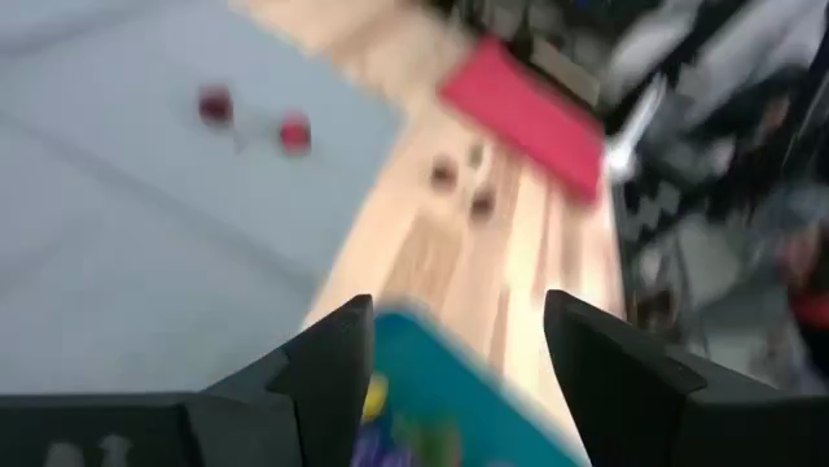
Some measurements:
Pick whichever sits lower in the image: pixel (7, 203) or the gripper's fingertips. the gripper's fingertips
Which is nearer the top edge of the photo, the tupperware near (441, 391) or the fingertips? the fingertips
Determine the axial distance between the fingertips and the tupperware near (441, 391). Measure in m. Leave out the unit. 0.078
